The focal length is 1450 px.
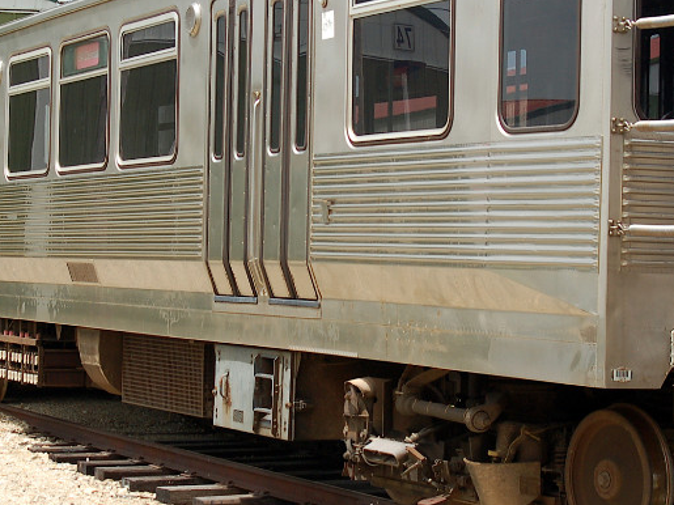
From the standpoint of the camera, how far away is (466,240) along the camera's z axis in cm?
750

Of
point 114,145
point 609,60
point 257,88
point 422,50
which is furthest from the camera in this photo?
point 114,145

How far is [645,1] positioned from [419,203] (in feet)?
5.63

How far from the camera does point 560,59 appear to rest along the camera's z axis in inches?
277

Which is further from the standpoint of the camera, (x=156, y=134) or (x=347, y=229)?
(x=156, y=134)

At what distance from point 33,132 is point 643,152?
7.49 meters

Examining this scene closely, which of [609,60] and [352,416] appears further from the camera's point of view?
[352,416]

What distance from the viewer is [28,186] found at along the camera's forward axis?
511 inches

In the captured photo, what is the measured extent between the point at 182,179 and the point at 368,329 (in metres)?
2.53

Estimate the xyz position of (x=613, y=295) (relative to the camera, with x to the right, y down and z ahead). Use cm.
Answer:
(126, 19, 662)

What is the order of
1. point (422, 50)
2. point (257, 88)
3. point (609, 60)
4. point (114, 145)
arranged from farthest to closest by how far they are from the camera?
point (114, 145) > point (257, 88) > point (422, 50) > point (609, 60)

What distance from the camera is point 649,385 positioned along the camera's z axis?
668 centimetres

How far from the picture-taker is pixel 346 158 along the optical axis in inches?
336

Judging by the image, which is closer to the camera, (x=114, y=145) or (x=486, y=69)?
(x=486, y=69)

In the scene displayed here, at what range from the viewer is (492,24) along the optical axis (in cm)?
739

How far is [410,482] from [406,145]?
188 centimetres

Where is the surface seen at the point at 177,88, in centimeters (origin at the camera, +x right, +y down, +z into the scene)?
(-116, -119, 1047)

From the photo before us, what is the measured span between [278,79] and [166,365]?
3030mm

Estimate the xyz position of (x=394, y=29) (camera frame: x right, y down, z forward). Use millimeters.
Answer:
(326, -1263, 8163)

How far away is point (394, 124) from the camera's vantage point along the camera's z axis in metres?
8.16

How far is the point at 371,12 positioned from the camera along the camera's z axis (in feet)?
27.3

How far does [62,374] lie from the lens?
13.4m

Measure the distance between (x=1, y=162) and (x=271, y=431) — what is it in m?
5.27
